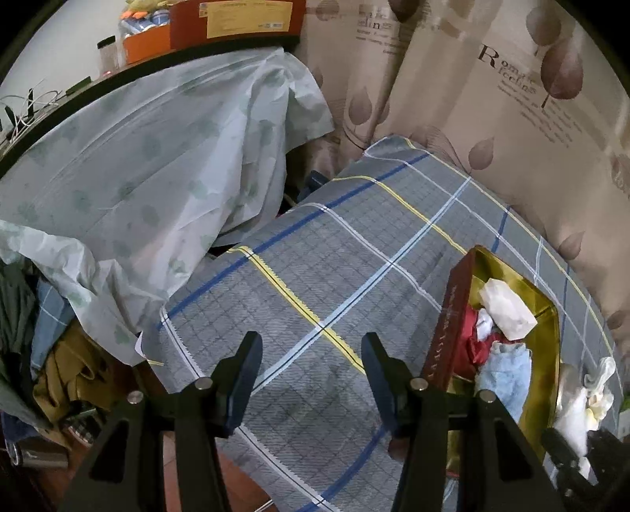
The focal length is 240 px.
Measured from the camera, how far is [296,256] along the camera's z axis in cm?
24.7

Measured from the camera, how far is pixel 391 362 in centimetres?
9.0

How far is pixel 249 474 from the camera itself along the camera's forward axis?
131mm

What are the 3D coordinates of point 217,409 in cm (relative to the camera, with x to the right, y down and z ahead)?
(-3.1, 4.6, 6.7)

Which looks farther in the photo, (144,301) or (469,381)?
(144,301)

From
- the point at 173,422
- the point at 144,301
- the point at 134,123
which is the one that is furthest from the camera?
the point at 144,301

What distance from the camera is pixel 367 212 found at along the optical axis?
29.8 cm

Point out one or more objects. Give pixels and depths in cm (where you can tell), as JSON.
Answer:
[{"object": "pale green sheet", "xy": [138, 177], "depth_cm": 42.5}, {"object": "checked bedsheet", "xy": [315, 256], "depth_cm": 25.1}, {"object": "leaf-print curtain", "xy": [512, 138]}, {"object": "maroon outer wall", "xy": [449, 315], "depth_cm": 20.5}]

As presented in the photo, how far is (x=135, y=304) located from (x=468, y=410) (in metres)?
0.747

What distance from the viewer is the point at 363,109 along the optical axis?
40.8 centimetres

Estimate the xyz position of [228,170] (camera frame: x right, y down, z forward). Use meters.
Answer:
(-0.206, -0.252, 0.541)

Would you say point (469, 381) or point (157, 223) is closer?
point (469, 381)

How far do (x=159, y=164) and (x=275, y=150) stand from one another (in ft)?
1.101

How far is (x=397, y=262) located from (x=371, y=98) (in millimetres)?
355

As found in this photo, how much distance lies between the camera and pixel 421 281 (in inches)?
9.82

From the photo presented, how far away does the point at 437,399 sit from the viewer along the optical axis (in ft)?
0.210

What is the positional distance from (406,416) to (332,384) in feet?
0.414

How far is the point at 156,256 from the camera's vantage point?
1.867ft
